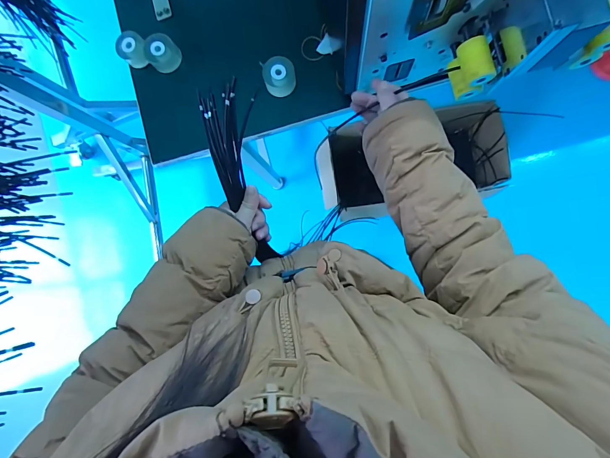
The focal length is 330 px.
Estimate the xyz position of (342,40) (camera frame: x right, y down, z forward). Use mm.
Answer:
(66, -326, 574)

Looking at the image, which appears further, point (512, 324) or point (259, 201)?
point (259, 201)

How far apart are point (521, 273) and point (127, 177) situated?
114.9 centimetres

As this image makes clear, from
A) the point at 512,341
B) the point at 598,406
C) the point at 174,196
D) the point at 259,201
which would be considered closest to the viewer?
the point at 598,406

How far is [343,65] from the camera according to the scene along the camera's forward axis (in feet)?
1.933

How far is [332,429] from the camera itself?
8.4cm

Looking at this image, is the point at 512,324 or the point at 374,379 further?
the point at 512,324

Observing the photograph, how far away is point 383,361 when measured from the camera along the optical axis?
20.3 centimetres

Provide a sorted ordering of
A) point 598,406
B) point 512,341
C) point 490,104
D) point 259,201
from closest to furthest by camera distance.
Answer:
point 598,406 < point 512,341 < point 259,201 < point 490,104

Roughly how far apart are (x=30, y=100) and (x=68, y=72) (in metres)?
0.504

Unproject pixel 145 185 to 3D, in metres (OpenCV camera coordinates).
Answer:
(-0.584, -0.158, 1.215)

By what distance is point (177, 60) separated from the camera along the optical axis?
608mm

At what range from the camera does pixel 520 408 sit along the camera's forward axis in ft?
0.589

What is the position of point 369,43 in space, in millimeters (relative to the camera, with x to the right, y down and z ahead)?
(79, -226, 404)

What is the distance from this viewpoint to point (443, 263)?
35.9cm

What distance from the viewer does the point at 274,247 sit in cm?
136.4

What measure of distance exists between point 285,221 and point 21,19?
99.8cm

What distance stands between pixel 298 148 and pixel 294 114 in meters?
0.709

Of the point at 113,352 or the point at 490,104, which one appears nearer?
the point at 113,352

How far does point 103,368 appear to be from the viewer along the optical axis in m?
0.336

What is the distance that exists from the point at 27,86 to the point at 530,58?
3.251 ft

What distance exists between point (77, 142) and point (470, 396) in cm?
162.1

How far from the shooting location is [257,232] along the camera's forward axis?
1.499ft
